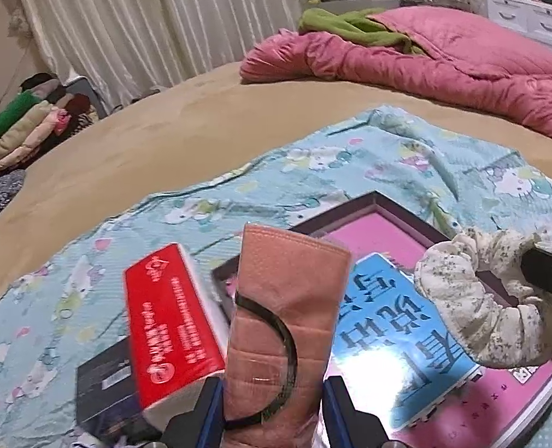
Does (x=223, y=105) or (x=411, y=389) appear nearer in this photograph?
(x=411, y=389)

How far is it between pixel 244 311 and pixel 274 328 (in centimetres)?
1.1

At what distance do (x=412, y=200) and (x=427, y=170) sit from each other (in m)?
0.089

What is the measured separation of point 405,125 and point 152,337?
0.546 metres

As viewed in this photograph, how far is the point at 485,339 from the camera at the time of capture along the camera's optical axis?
0.469 feet

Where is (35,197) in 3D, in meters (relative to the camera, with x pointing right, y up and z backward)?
(-0.787, 0.136, -0.908)

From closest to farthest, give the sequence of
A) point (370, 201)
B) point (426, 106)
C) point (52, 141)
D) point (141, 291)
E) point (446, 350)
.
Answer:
point (446, 350)
point (141, 291)
point (370, 201)
point (426, 106)
point (52, 141)

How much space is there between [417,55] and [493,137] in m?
0.373

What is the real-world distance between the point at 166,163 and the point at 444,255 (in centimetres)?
66.6

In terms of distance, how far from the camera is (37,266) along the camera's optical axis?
544 mm

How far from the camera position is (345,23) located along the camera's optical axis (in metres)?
0.965

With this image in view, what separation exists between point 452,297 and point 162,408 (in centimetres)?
19.2

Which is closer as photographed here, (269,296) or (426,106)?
(269,296)

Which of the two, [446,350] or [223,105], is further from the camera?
[223,105]

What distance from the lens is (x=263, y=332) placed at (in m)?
0.104

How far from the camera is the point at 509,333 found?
0.449ft

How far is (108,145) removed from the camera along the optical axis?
104.5 centimetres

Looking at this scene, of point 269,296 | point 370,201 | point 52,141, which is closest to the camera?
point 269,296

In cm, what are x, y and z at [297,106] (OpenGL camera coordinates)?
(5.2, 30.5, -82.7)

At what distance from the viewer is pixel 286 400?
9.7 cm

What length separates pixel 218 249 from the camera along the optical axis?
444 millimetres

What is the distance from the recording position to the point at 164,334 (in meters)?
0.234

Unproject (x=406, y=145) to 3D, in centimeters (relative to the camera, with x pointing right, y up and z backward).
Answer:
(22.2, 14.4, -54.5)
